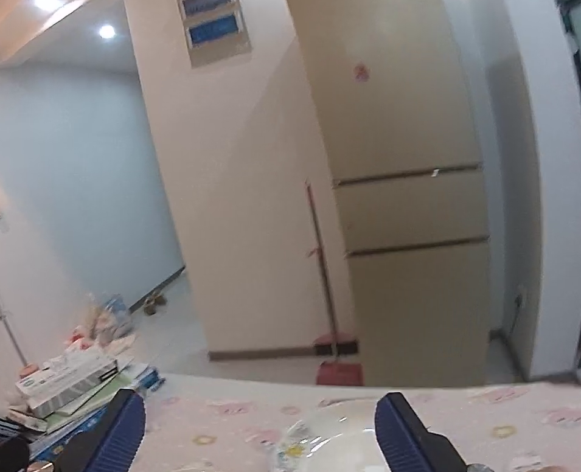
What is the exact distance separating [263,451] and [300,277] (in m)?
1.444

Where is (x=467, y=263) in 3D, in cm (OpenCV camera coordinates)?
(60.8, 7.3, 118.1)

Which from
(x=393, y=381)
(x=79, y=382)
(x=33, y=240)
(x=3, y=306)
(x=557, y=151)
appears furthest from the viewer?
(x=33, y=240)

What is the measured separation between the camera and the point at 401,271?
1244 mm

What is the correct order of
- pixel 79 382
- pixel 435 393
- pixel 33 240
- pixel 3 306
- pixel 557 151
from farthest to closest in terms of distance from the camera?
pixel 33 240, pixel 3 306, pixel 557 151, pixel 79 382, pixel 435 393

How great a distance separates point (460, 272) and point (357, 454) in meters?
0.956

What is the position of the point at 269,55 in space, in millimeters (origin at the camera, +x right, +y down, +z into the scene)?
(-83, -870, 1637)

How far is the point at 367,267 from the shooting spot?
1270 millimetres

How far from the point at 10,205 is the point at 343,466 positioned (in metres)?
2.659

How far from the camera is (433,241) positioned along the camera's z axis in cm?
119.8

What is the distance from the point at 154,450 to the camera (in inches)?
17.62

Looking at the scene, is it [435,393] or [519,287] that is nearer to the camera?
[435,393]

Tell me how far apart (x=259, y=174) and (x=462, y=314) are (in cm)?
111.1

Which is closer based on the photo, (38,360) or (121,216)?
(38,360)

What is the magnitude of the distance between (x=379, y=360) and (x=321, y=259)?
0.481 meters

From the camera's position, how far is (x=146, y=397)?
587mm

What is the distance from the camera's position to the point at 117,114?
3286mm

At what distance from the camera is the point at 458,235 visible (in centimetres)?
117.4

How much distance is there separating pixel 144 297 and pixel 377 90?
2999mm

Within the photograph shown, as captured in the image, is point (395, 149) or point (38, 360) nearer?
point (395, 149)

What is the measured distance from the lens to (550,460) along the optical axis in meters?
0.296

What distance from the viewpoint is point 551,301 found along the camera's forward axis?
47.45 inches

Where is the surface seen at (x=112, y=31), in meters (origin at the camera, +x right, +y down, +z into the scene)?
(-1.308, -1.655, 2.360)
